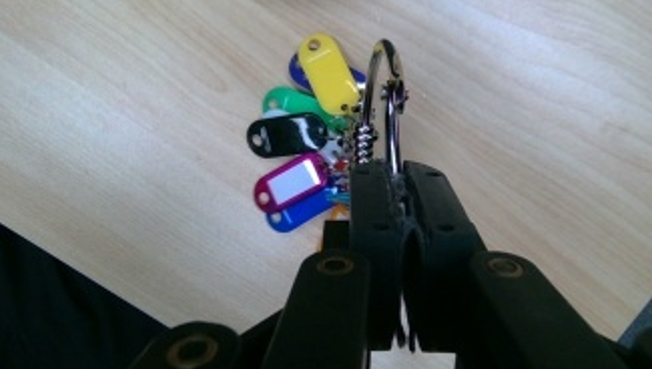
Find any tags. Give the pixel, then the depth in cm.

(291, 185), 23.6 cm

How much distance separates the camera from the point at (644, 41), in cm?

22.9

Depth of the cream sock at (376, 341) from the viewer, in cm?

No cream sock visible.

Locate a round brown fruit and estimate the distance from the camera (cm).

No round brown fruit visible.

